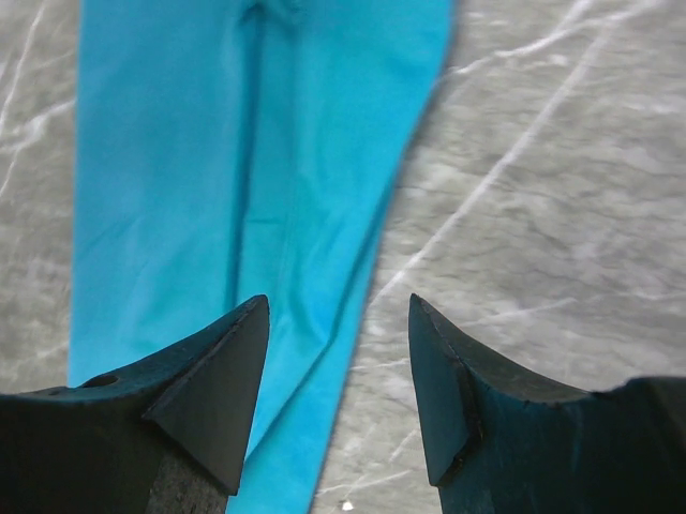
**For the teal fabric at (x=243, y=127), what's the left/right correction for the gripper (mm)? A rough figure will do. Format: JSON Positive means right.**
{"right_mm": -62}

**How much approach distance remains between the fingertips and the teal fabric (mm)? A rough figure will do. Format: JSON**
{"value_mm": 143}

